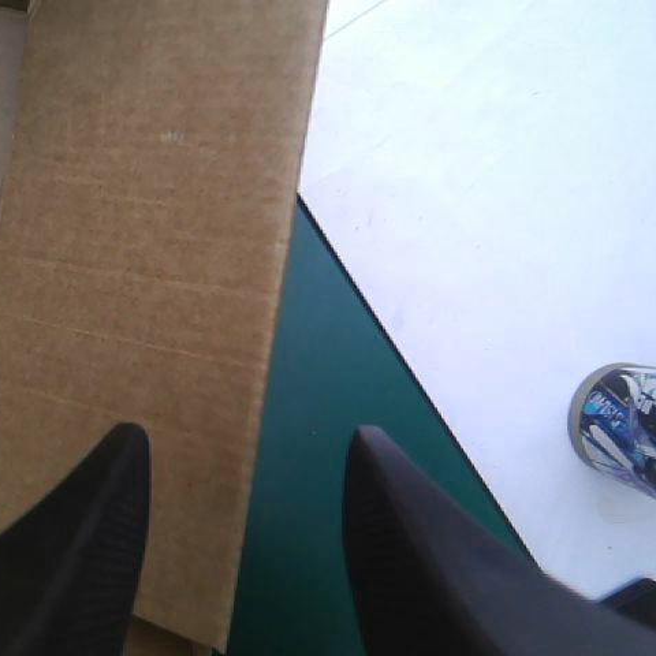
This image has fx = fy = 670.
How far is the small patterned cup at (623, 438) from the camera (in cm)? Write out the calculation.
Physical span: about 5.1 cm
Opposite edges: (623, 362), (623, 481)
Apparent span = 481 - 362 = 119 px
Depth = focal length * physical span / apparent span = 670 * 5.1 / 119 = 28.7 cm
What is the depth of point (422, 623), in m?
0.077
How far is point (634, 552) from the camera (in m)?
0.313
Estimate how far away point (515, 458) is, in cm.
30.0
